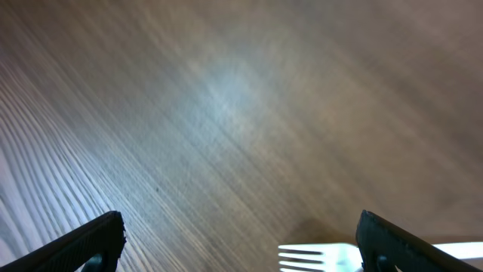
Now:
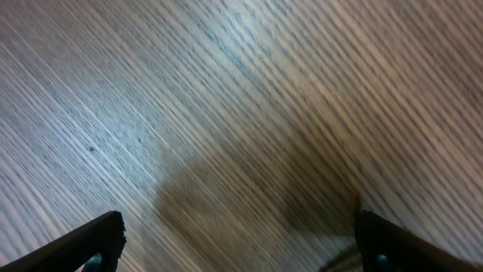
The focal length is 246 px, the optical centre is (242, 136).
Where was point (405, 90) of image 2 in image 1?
[314, 160]
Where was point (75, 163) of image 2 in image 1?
[144, 200]
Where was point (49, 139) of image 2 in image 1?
[130, 186]
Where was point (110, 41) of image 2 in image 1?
[173, 135]
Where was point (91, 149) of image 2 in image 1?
[155, 191]
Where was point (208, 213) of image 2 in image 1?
[220, 226]
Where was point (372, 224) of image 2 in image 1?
on the gripper
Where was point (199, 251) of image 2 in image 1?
[214, 250]
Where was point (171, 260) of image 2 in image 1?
[197, 257]
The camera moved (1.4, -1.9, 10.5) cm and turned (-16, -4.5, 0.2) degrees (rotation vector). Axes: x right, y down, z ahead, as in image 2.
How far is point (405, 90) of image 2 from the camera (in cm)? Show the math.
Same point in image 1: (314, 160)
Lens distortion: small
With the camera's turn undone = (314, 160) rotated by (16, 4.5, -0.2) degrees = (337, 90)
Shift in x = 337 - 405 = -68 px
Pixels from centre = 337 - 242 = 95 px
Depth = (focal length * move right - pixels from centre * move ahead) / shift = (246 * 1.4 - 95 * 10.5) / (-68) = (344.4 - 997.5) / (-68) = -653.1 / (-68) = 9.6 cm
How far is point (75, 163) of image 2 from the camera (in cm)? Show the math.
Same point in image 1: (144, 200)
Lens distortion: small
With the camera's turn undone = (144, 200) rotated by (16, 4.5, -0.2) degrees = (169, 129)
Shift in x = 169 - 75 = 94 px
Pixels from centre = 169 - 242 = -73 px
Depth = (focal length * move right - pixels from centre * move ahead) / shift = (246 * 1.4 - (-73) * 10.5) / 94 = (344.4 - (-766.5)) / 94 = 1110.9 / 94 = 11.8 cm
